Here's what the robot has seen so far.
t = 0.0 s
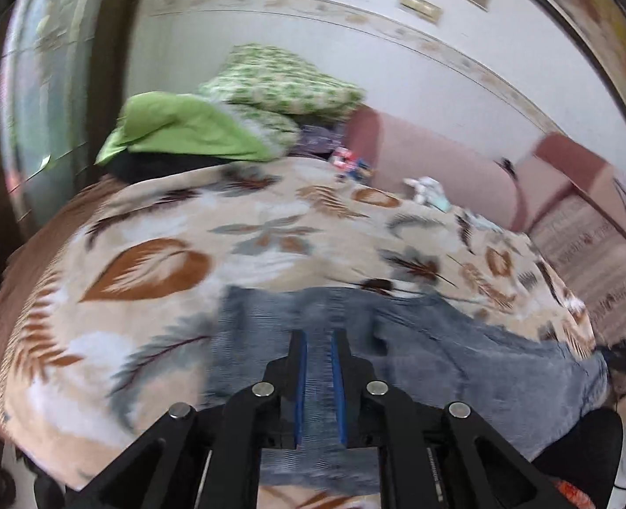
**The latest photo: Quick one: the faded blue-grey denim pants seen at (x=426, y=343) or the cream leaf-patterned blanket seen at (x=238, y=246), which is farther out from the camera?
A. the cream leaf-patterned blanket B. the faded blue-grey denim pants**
A

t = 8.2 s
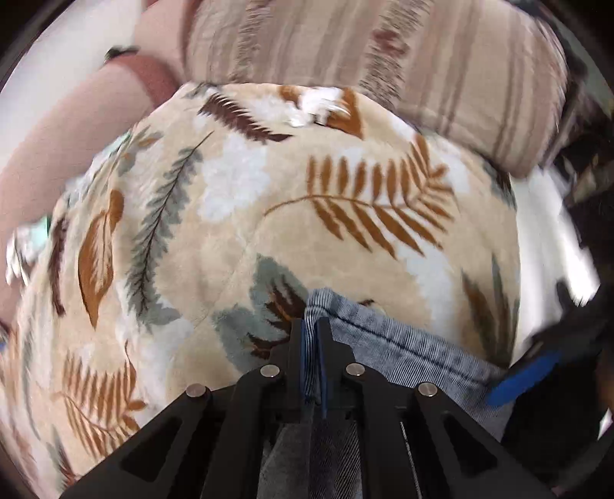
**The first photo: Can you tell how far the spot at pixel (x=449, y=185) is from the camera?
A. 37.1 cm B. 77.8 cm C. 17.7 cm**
B

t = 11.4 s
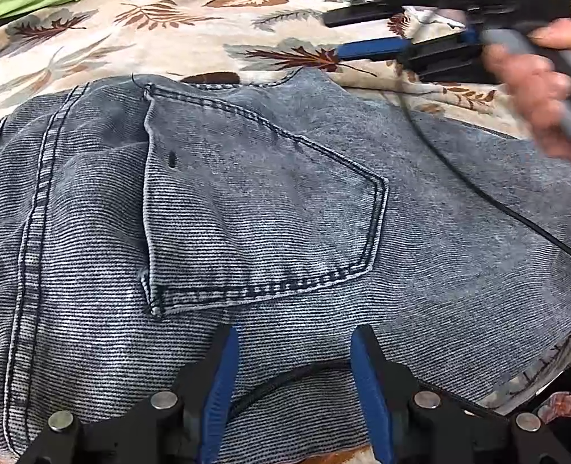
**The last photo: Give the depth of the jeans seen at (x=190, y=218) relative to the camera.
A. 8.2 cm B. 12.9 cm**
B

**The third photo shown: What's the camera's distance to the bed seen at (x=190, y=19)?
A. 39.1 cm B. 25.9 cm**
A

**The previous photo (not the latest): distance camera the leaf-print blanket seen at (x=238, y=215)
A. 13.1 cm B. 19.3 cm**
B

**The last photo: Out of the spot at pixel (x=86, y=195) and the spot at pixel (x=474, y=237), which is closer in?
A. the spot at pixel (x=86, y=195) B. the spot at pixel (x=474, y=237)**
A

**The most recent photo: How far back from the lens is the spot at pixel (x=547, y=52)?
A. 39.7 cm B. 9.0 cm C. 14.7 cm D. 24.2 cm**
C

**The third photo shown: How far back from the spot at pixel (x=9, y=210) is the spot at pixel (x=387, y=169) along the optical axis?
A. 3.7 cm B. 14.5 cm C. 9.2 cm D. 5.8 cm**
C

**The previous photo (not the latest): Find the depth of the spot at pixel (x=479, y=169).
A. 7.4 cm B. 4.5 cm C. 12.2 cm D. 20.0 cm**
D

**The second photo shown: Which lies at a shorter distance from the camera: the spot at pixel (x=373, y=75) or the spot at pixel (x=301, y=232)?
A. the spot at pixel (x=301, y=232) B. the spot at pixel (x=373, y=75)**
A

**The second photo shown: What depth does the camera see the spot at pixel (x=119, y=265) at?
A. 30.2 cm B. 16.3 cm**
B

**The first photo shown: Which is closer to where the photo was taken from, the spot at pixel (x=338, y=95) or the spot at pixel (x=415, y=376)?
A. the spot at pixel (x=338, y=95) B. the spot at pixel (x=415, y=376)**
B

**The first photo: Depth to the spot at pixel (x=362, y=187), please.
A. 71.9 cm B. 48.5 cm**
A

